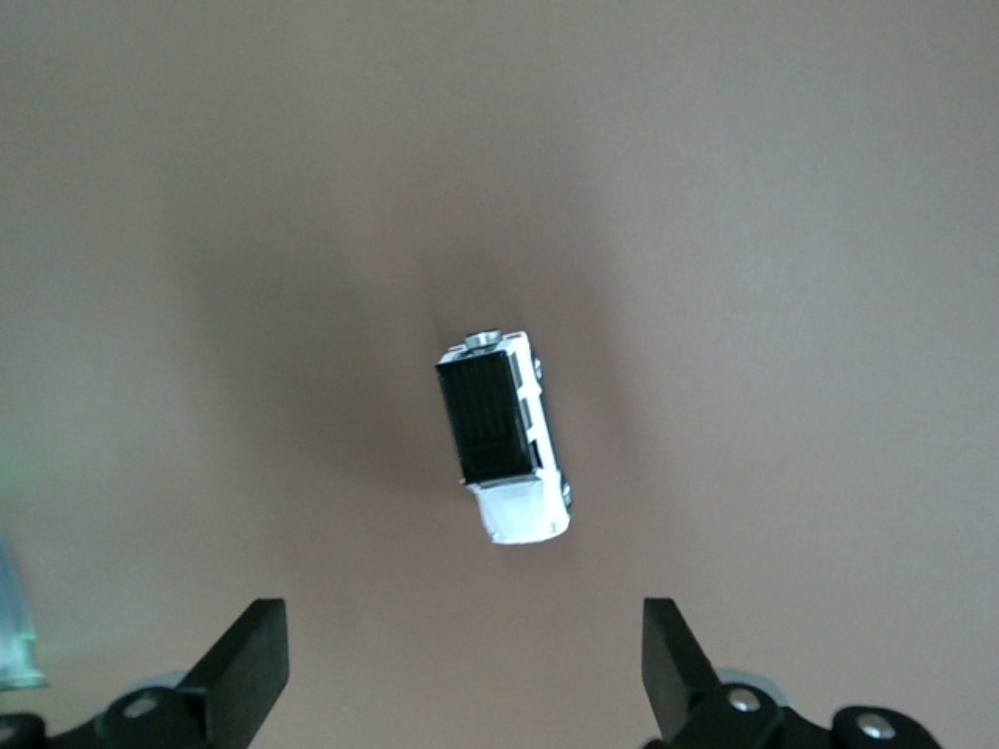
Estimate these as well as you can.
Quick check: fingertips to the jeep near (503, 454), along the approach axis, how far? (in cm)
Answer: Around 16.6 cm to go.
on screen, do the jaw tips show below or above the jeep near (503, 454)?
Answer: In the picture, the jaw tips are below the jeep near (503, 454).
